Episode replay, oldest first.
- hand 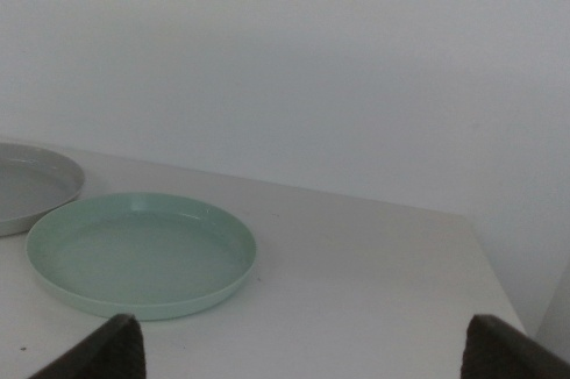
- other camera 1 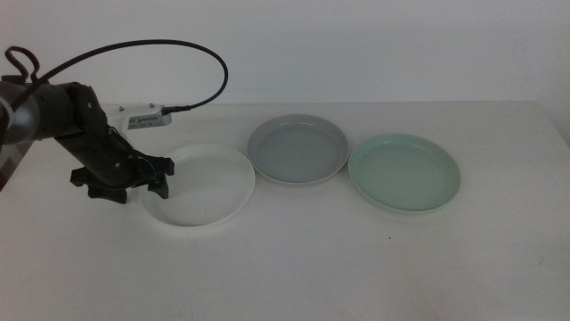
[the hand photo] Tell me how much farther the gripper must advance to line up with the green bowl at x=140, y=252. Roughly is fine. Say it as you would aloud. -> Twelve inches
